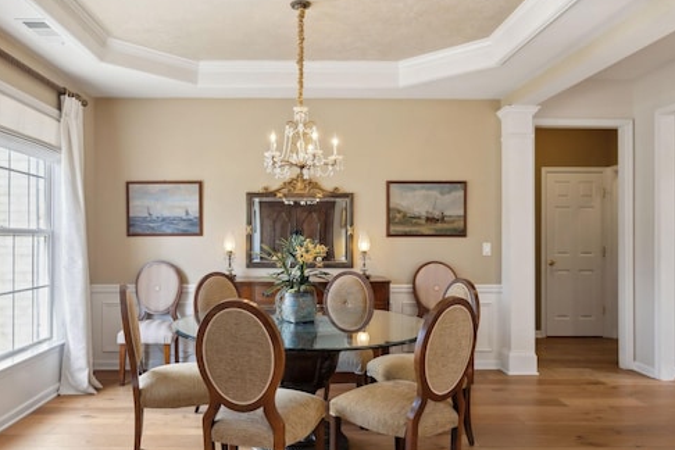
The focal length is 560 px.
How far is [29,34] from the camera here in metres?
3.58

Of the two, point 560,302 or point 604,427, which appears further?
point 560,302

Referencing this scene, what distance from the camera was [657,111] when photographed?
523cm

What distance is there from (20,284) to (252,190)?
7.07 feet

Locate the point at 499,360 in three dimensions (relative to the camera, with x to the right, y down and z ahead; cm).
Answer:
(155, 131, 540)

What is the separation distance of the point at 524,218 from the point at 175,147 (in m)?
3.34

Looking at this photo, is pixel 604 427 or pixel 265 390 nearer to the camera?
pixel 265 390

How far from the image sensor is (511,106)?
5291 mm

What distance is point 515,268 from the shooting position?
526 centimetres

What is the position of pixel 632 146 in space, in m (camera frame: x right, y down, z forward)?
(2.82, -0.74, 5.57)

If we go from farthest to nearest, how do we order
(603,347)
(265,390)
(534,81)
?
(603,347) → (534,81) → (265,390)

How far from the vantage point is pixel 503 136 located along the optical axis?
17.7ft

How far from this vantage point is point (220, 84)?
493 cm

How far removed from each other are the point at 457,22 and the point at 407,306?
8.35 feet

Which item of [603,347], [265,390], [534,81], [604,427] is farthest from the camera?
[603,347]

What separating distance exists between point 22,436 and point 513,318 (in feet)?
13.5

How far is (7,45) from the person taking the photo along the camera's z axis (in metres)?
3.62

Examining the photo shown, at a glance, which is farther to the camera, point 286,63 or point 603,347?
point 603,347

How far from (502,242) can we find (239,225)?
2514 millimetres

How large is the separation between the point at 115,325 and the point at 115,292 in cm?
32

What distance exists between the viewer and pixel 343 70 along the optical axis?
4.96 metres

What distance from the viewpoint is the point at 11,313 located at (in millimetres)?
3836

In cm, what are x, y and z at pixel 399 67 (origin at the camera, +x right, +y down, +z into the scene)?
(53, -137, 499)
